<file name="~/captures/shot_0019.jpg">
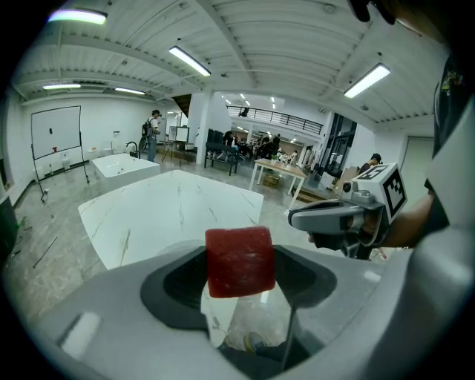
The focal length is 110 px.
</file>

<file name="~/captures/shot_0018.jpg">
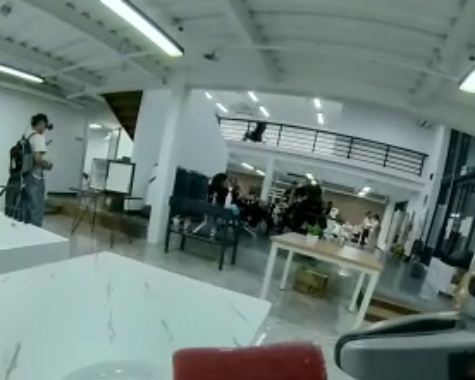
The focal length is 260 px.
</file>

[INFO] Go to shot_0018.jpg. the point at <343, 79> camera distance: 3.4m
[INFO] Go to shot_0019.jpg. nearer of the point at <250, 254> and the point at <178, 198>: The point at <250, 254>
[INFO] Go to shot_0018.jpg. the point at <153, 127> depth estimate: 4.8m
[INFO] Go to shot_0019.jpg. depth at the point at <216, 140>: 4.5m
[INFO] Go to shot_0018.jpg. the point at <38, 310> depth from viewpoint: 0.5m
